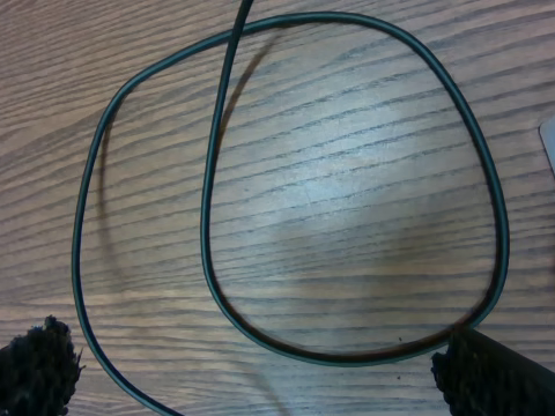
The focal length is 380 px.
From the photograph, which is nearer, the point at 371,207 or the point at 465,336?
the point at 465,336

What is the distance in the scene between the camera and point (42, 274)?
0.252m

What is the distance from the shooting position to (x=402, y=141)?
19.5cm

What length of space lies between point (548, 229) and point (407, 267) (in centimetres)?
6.7

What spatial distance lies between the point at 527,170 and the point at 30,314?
1.039 feet

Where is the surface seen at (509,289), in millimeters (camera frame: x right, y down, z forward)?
(114, 40, 187)

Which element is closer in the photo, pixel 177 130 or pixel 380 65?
pixel 380 65

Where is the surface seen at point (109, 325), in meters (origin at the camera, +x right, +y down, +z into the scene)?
(-0.110, 0.077, 0.242)

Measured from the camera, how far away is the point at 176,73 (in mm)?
222

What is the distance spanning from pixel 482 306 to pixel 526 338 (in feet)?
0.081

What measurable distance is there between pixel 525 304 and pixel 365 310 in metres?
0.076

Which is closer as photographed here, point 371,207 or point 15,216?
point 371,207

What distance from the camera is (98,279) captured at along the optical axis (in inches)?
9.51

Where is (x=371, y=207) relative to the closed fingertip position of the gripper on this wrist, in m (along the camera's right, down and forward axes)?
(0.053, -0.035, 0.105)

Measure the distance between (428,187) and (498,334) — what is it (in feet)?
0.264

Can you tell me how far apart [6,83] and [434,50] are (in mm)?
275

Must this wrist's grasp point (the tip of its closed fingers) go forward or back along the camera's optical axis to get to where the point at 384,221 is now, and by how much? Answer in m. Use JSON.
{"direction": "forward", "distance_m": 0.104}

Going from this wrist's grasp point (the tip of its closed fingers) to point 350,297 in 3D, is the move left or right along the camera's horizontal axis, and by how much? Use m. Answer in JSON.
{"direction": "right", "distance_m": 0.043}

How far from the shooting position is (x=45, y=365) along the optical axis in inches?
3.13

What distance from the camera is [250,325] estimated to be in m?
0.219

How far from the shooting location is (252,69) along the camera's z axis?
0.211 meters

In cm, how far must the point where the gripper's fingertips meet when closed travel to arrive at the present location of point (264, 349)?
13.2

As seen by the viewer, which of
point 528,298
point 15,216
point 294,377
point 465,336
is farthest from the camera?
point 15,216

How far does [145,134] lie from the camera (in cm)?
22.9

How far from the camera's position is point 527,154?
0.182 metres

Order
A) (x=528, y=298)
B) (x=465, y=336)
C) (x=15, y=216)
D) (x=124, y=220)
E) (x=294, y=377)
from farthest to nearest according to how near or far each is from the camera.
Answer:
(x=15, y=216) > (x=124, y=220) > (x=294, y=377) > (x=528, y=298) > (x=465, y=336)

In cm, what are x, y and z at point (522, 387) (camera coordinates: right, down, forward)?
(4.6, 3.4, 7.1)
